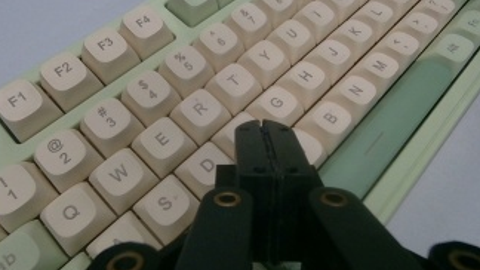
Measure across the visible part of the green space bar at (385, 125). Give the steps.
Physical size ≈ 1.7 cm
Edges: (370, 112), (405, 142)
Size in the image = √((405 − 370)² + (142 − 112)²) = 46 px
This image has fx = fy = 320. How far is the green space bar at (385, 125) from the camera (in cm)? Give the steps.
Distance from the camera = focal length × physical size ÷ size in the image = 320 × 1.7 ÷ 46 = 11.8 cm
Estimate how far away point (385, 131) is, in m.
0.124
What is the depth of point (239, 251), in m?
0.054
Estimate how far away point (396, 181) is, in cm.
11.9
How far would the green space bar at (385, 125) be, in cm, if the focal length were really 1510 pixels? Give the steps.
Distance from the camera = focal length × physical size ÷ size in the image = 1510 × 1.7 ÷ 46 = 55.8 cm
